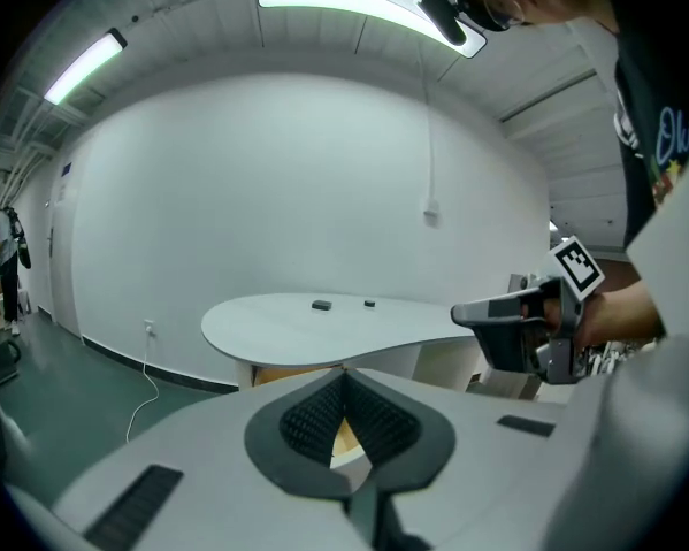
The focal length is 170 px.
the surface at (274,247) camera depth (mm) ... 897
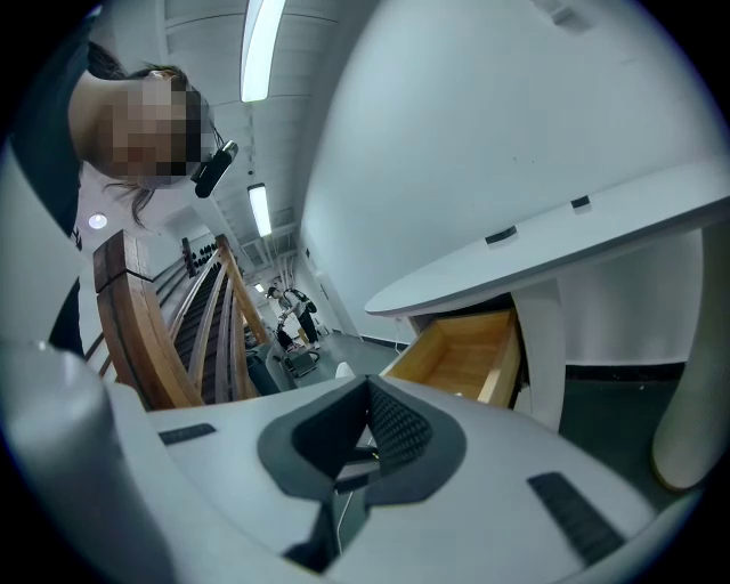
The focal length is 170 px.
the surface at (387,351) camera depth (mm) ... 2040
